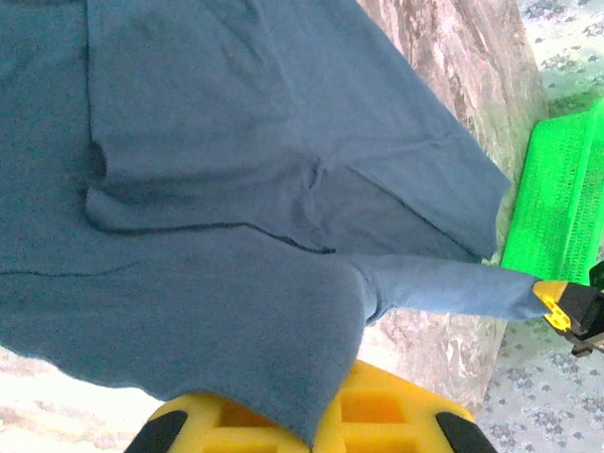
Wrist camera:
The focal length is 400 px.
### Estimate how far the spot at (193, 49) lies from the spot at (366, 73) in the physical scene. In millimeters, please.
about 175 mm

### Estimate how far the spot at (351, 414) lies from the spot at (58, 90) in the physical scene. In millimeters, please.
about 212 mm

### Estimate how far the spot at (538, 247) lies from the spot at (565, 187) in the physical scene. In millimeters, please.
about 101 mm

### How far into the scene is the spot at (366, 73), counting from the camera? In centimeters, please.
about 36.2 cm

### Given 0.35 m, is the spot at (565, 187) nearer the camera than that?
no

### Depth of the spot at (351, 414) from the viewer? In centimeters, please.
about 7.2 cm

